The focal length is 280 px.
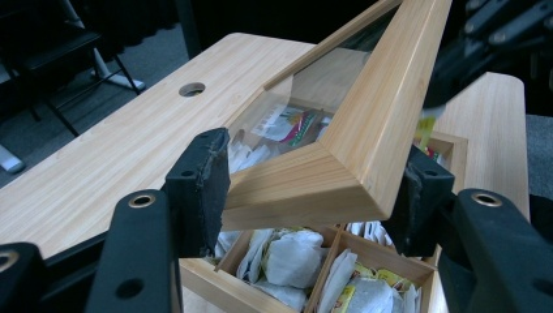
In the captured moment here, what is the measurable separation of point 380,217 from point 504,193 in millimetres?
333

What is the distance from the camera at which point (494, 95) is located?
17.35 inches

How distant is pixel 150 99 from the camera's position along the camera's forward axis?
0.513 metres

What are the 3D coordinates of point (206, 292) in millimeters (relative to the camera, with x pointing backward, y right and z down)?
(-231, -57, 111)

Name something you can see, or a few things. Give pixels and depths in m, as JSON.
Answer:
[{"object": "raised lid", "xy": [352, 142], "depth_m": 0.083}]

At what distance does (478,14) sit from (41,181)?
0.513 meters

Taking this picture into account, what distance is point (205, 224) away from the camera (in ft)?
0.271

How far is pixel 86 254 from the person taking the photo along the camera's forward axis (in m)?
0.069

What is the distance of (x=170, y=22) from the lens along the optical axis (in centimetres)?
256.3

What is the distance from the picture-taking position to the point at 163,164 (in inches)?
15.44

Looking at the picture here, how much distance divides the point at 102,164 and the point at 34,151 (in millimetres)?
1506

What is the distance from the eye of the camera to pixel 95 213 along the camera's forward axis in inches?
13.46

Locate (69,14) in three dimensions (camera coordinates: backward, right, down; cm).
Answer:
(-169.8, -125.2, -85.8)

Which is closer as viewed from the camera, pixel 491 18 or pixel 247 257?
pixel 491 18

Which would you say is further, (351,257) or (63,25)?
(63,25)

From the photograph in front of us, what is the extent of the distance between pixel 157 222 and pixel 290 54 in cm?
58.2

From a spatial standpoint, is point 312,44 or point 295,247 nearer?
point 295,247

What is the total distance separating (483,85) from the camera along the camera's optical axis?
1.513ft
